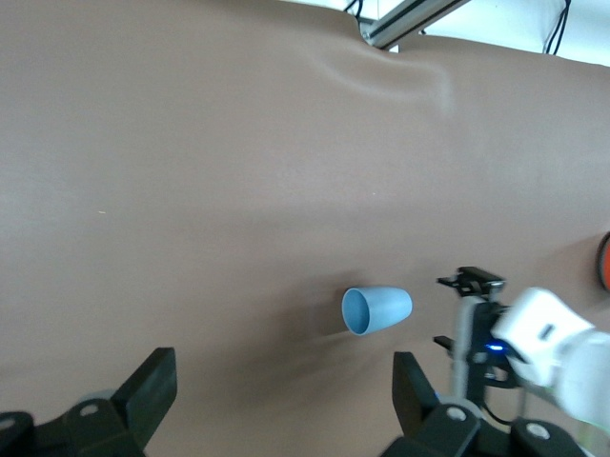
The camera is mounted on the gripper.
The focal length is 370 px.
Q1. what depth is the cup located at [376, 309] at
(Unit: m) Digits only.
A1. 0.574

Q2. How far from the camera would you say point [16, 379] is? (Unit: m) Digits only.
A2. 0.455

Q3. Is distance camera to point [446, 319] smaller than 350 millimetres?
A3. No.

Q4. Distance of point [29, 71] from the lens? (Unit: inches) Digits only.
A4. 17.5

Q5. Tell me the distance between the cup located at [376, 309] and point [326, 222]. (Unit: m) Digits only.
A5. 0.165

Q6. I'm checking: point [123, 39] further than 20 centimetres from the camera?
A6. Yes.

